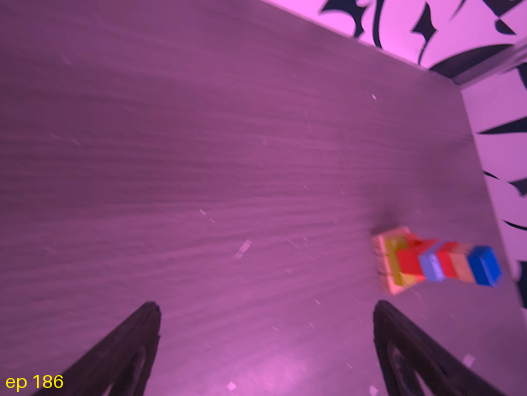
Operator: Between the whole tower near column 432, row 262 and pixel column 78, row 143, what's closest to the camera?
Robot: pixel column 78, row 143
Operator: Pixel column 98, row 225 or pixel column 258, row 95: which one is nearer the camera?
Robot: pixel column 98, row 225
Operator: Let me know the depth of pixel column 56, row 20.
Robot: 19.6 cm
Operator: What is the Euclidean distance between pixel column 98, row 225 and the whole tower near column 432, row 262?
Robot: 34.8 cm
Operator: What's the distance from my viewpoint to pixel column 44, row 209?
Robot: 17.2 cm
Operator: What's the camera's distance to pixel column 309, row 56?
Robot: 34.3 cm
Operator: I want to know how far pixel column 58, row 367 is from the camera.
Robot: 16.2 cm
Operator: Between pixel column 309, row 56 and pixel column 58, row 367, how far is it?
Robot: 42.9 cm
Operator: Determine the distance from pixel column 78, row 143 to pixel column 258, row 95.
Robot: 19.7 cm
